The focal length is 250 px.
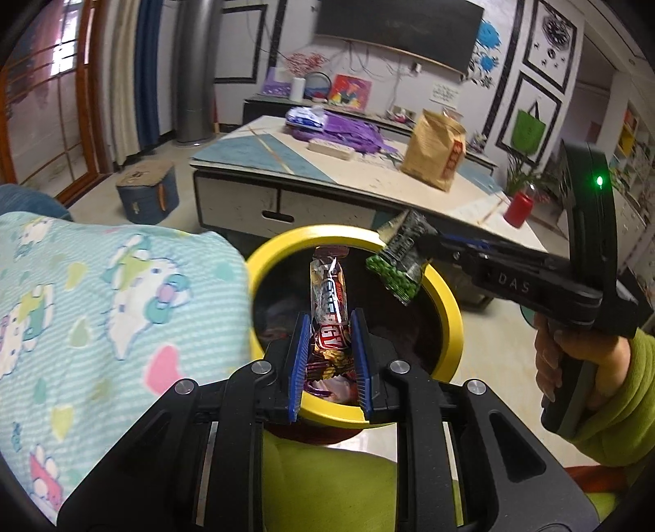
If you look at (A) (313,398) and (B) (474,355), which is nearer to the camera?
(A) (313,398)

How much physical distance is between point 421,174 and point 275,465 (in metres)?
0.872

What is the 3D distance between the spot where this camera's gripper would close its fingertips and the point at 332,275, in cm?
2.9

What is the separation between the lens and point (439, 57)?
133.4 centimetres

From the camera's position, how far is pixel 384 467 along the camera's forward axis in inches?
8.41

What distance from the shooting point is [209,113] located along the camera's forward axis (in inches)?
71.36

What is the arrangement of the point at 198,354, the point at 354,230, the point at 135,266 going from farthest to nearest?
the point at 354,230
the point at 135,266
the point at 198,354

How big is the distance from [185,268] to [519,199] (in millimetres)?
976

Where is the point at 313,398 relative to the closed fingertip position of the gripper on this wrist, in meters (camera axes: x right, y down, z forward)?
(-0.012, 0.082, 0.060)

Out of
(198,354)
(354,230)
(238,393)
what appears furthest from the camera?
(354,230)

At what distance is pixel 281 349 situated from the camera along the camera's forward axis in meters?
0.090

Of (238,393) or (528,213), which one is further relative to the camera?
(528,213)

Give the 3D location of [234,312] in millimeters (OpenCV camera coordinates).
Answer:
(-71, 40, 182)

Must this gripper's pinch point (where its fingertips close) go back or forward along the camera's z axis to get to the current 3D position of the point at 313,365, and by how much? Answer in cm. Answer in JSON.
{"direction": "back", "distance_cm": 1.9}

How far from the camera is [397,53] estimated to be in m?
1.443

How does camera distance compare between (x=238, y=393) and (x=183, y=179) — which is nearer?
(x=238, y=393)

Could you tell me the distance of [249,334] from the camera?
0.620 feet

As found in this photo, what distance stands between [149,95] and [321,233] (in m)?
2.043

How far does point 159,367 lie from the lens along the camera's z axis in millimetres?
122

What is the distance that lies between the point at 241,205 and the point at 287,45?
1796 millimetres

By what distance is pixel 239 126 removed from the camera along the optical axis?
2091 mm

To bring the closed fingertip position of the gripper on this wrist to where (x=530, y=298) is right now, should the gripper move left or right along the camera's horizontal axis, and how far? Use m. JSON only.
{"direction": "right", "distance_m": 0.104}

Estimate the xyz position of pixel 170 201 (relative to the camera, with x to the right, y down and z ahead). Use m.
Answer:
(-0.803, -0.305, 1.089)

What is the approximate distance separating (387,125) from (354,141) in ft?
2.900

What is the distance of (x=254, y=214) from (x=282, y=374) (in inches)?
30.24

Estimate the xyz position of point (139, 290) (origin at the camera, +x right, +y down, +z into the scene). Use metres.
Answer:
(-0.149, 0.024, 0.158)

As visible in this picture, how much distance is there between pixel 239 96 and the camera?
73.70 inches
